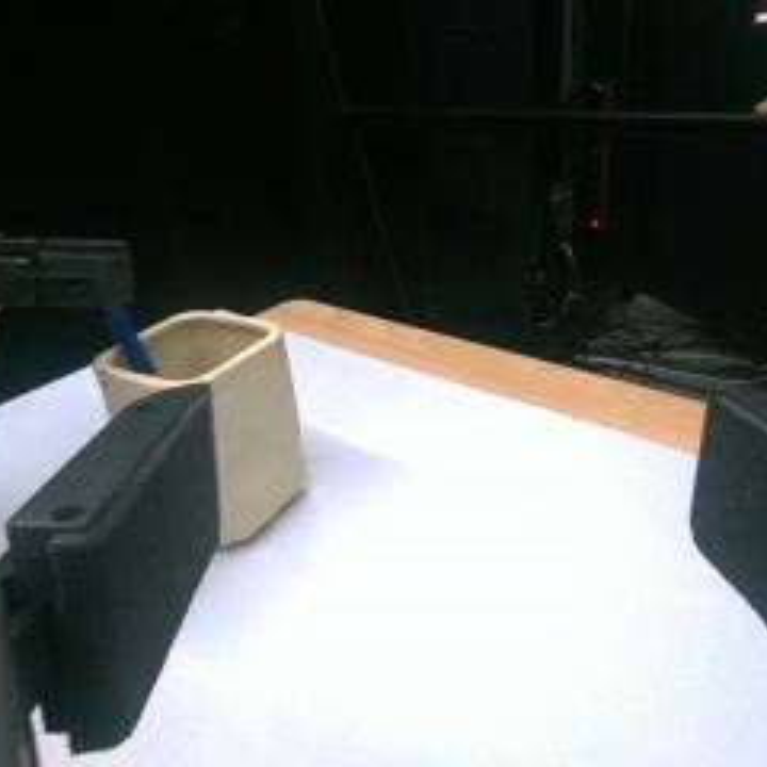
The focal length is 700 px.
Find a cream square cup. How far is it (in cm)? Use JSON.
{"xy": [212, 346], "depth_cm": 41.9}
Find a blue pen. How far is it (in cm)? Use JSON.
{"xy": [119, 317], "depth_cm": 34.8}
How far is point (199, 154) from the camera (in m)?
1.175
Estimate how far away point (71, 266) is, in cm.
31.8
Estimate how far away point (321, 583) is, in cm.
35.9
